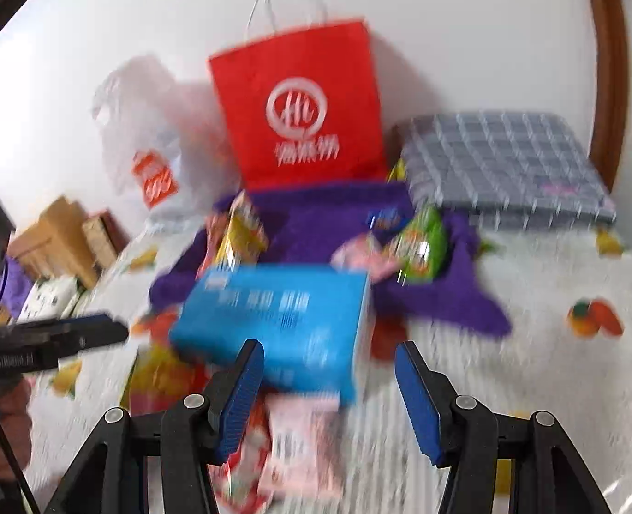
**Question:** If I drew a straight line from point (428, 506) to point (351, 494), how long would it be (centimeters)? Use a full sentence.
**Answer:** The segment joining point (428, 506) and point (351, 494) has a length of 5.1 cm.

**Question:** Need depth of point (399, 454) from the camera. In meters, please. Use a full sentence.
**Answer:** Measured from the camera, point (399, 454) is 0.151 m away.

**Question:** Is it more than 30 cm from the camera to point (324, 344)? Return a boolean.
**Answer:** False

